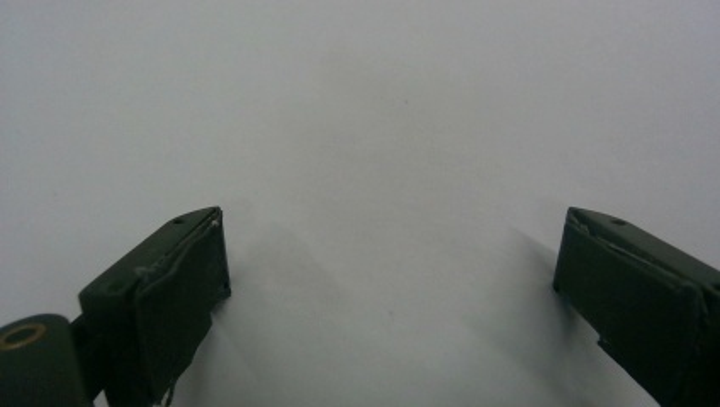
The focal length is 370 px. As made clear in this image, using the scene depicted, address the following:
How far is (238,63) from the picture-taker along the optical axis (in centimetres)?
13.8

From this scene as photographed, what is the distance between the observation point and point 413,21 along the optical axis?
0.150m

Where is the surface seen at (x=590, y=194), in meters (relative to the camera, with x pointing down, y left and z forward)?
(-0.003, -0.072, 0.115)

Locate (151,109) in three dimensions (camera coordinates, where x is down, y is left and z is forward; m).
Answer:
(-0.033, 0.072, 0.128)

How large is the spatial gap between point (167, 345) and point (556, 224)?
10.5 cm

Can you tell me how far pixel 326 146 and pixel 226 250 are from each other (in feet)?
0.146

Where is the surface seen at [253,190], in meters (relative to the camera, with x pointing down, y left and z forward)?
(-0.004, 0.032, 0.113)

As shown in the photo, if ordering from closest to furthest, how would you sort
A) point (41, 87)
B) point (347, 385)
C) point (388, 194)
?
point (347, 385) < point (388, 194) < point (41, 87)

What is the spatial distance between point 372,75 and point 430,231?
0.063 m

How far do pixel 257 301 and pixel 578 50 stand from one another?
151mm

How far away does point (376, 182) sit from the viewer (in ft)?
0.374

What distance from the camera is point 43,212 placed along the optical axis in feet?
0.358

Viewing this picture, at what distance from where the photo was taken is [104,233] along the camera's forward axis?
0.349 ft

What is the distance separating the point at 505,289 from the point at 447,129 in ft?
0.178

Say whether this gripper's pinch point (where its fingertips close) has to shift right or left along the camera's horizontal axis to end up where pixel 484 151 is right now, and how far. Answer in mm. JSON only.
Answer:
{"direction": "right", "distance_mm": 32}

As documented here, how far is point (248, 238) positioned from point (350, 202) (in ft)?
0.102

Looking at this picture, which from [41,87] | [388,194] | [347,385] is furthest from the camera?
[41,87]

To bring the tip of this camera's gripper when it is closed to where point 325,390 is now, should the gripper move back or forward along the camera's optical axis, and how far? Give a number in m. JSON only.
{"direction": "back", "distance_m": 0.022}

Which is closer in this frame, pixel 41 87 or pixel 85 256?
pixel 85 256

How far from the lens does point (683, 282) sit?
2.27 inches

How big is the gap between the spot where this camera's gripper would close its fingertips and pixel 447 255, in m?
0.020

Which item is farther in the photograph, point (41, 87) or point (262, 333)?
point (41, 87)

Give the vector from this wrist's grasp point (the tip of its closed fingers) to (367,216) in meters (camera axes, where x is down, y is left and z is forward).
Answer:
(-0.003, 0.006, -0.004)

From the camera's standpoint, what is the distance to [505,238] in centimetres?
10.8

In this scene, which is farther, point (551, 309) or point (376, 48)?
point (376, 48)

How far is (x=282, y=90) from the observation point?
13.2cm

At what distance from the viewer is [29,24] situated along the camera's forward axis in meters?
0.150
